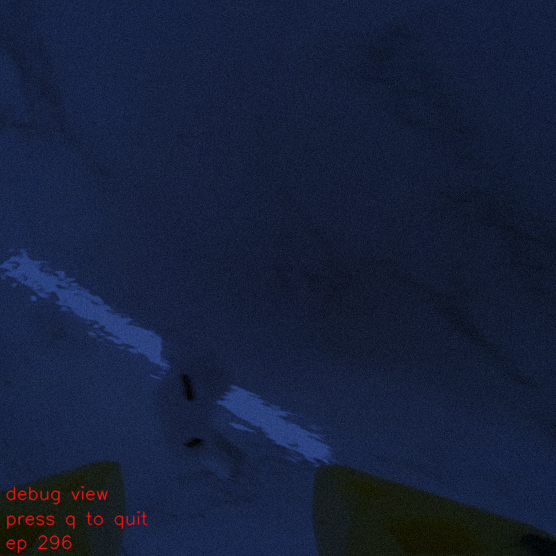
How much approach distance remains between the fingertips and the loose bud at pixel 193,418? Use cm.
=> 4
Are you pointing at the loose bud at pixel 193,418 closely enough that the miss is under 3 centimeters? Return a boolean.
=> true
